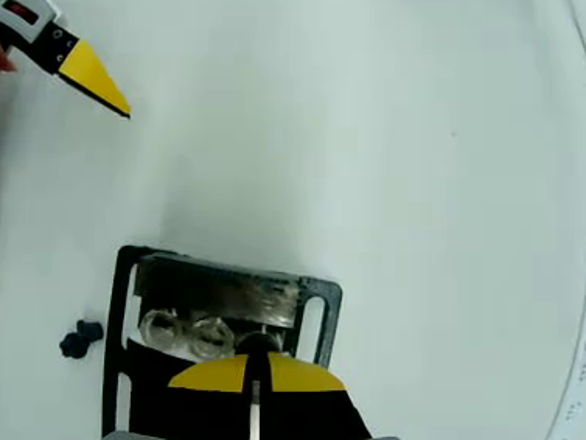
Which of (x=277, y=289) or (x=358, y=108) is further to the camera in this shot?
(x=358, y=108)

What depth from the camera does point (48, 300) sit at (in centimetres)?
17.7

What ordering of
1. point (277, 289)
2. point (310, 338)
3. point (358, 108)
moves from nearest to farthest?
point (277, 289)
point (310, 338)
point (358, 108)

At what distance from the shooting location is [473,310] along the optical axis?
201mm

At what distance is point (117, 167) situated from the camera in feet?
0.63

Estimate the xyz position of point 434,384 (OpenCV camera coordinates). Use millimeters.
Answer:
(100, 114, 193)

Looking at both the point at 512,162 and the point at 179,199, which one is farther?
the point at 512,162

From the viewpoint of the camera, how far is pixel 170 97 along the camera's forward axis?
200mm

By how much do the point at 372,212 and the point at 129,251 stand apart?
0.15 meters

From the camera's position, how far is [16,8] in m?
0.10

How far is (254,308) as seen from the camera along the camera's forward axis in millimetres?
147

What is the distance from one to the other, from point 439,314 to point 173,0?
0.31 meters

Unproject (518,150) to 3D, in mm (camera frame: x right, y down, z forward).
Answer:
(185, -52, 218)

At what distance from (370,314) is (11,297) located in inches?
10.03

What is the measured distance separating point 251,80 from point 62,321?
0.691ft

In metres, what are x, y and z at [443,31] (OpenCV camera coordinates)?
(0.133, -0.154, 0.225)

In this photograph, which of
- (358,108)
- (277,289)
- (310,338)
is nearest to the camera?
(277,289)

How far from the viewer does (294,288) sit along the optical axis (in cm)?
15.1

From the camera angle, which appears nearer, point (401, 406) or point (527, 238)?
point (401, 406)

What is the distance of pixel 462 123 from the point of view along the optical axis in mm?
215

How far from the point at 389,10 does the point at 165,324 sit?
0.894ft

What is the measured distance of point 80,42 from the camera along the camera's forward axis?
0.12 m

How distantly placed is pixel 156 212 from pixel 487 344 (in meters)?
0.25
